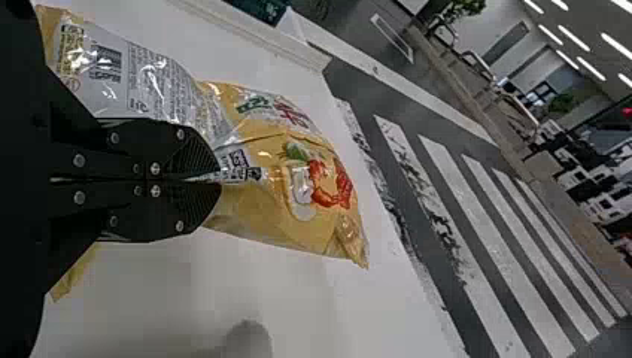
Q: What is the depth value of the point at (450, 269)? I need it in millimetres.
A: 2182 mm.
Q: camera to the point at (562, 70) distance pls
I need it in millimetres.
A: 10835 mm.
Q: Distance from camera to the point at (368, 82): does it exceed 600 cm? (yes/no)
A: No.
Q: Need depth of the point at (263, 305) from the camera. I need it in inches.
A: 12.7 in.
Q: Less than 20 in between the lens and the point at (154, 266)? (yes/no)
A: Yes.
